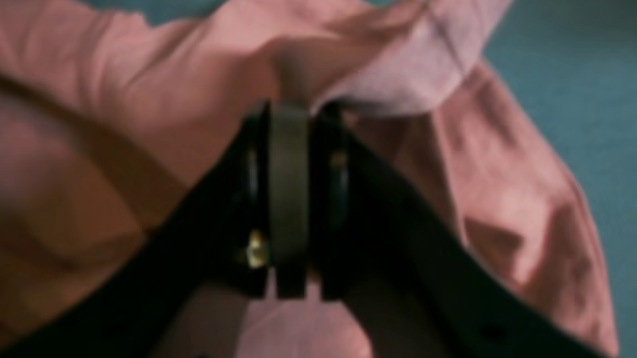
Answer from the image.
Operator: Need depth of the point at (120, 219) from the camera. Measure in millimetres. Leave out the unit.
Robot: 200
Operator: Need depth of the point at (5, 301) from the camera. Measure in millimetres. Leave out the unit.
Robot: 200
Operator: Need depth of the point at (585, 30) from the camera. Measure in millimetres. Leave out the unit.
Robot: 199
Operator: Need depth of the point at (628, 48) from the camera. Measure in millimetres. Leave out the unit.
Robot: 197
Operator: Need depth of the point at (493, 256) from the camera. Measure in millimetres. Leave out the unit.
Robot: 181
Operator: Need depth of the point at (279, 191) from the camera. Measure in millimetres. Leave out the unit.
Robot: 93
